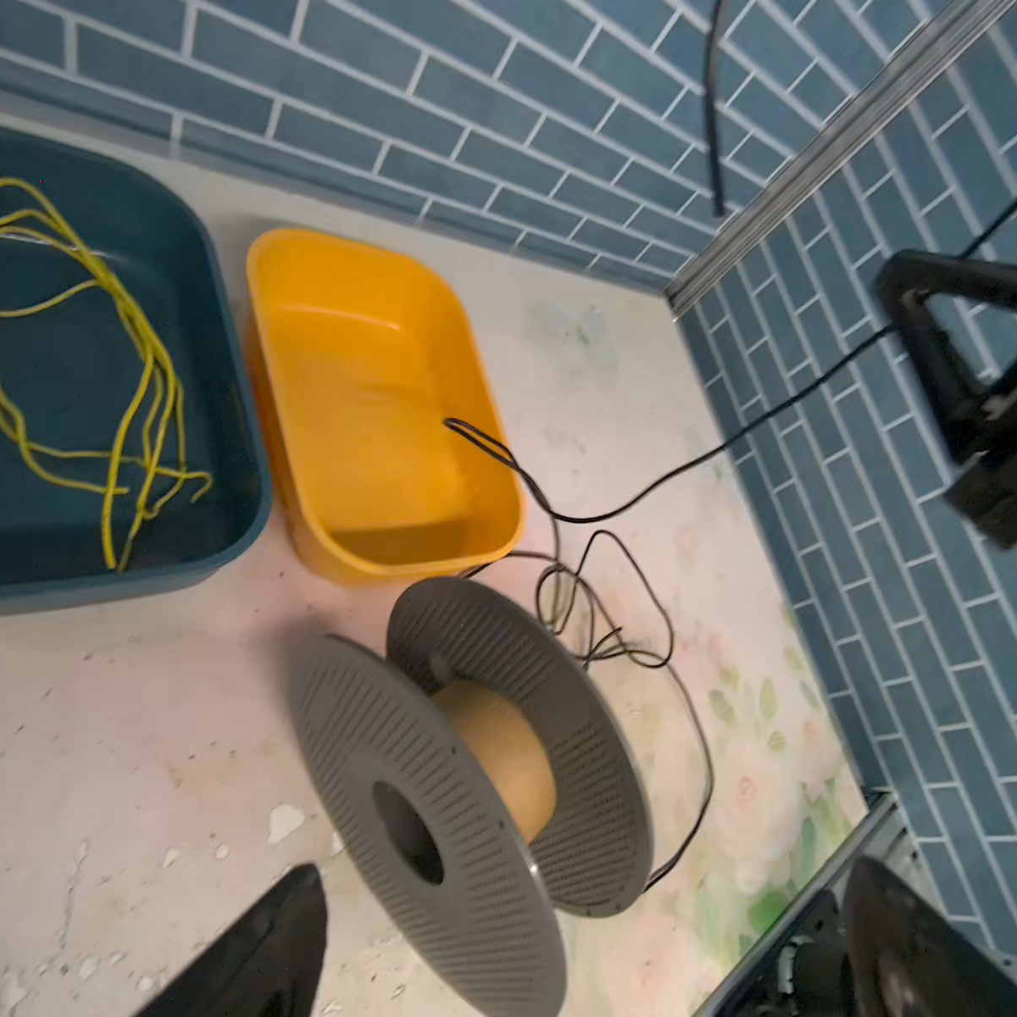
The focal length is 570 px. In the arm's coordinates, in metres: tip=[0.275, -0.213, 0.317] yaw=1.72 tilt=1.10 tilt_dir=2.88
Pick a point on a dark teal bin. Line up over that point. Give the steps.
Dark teal bin: at (52, 598)
Where the gripper would land: (216, 890)
Gap right in the picture ≈ -0.104 m
Gap up in the picture ≈ 0.111 m
Picture right, in the arm's axes = (cos(yaw), sin(yaw)) = (cos(1.72), sin(1.72)) = (-0.149, 0.989)
Picture up, in the arm's axes = (-sin(yaw), cos(yaw)) = (-0.989, -0.149)
Move = gap right × picture right + gap up × picture up = -0.104 × (-0.149, 0.989) + 0.111 × (-0.989, -0.149) = (-0.094, -0.119) m
Goal = tip + move = (0.275, -0.213) + (-0.094, -0.119) = (0.181, -0.332) m
Distance to move = √((-0.094)² + (-0.119)²) = 0.152 m
Already lined up (within 0.02 m)? 0.152 ≥ 0.02, so no
